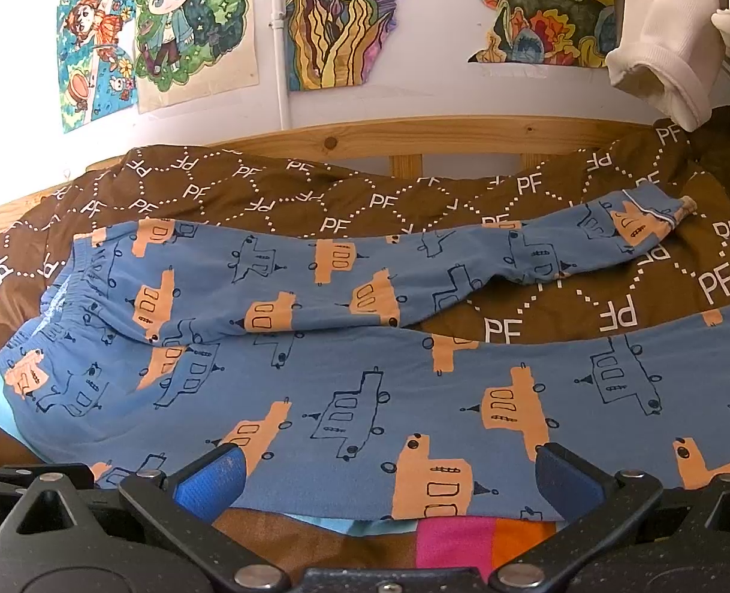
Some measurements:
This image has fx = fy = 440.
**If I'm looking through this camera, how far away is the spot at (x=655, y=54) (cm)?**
28.1 cm.

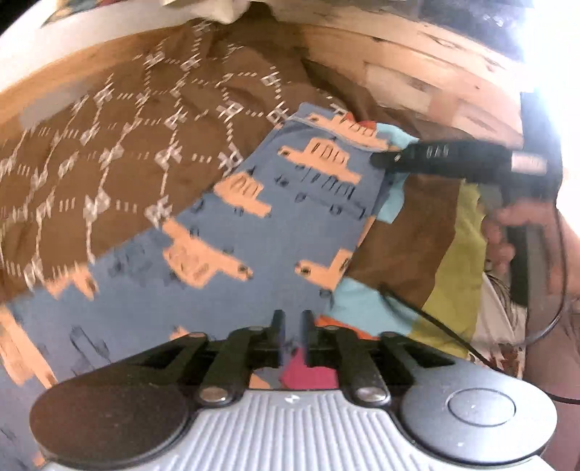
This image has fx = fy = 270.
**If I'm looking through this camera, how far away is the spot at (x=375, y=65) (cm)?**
40.1 cm.

